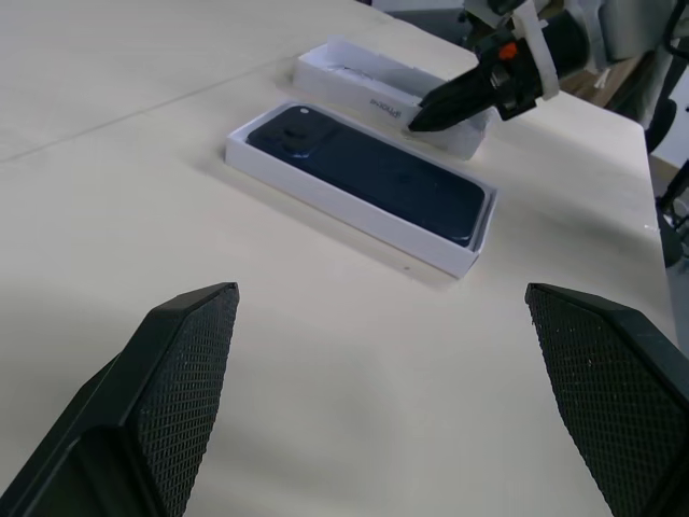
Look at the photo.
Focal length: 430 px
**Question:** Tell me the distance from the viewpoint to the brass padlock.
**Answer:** Not in this picture.

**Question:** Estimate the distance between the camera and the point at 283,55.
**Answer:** Around 0.428 m.

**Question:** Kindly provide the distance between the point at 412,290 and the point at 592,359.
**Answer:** Around 0.161 m.

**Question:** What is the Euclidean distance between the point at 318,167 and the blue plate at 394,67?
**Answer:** No blue plate in this image.

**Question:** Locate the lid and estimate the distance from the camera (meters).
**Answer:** 390,91, 0.387 m

